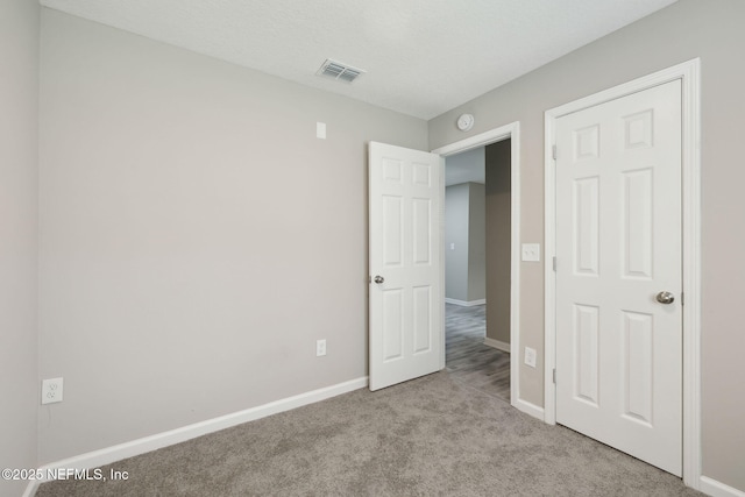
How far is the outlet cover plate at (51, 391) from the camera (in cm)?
164.1
